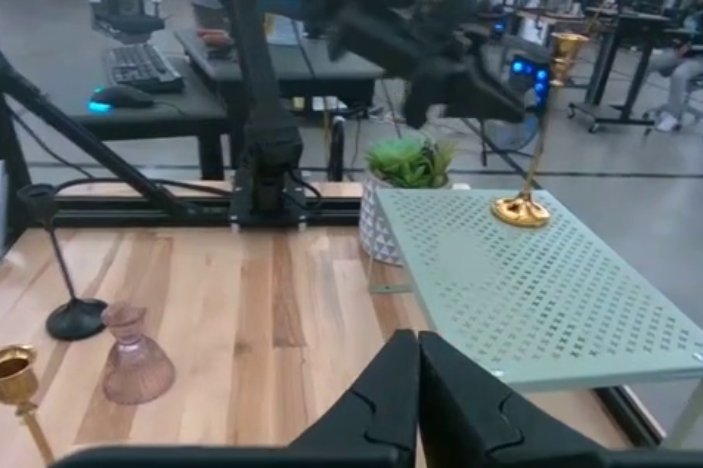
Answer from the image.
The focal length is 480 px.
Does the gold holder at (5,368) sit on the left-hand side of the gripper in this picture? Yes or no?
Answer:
yes
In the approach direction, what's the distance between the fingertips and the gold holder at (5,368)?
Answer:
I'd say 0.166 m.
